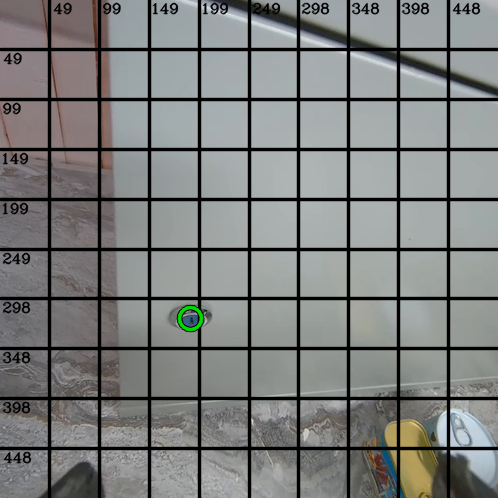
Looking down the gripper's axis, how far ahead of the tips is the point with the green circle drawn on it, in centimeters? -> Roughly 11.9 cm.
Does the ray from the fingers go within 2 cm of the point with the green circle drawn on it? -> No.
